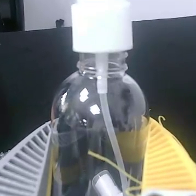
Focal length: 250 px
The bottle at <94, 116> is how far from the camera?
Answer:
9.6 cm.
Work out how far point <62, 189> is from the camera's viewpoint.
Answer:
11.1 cm.
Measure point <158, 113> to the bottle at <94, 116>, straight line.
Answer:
23.7 cm.
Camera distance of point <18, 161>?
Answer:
9.8 cm.
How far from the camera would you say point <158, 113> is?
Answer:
31.9 cm.
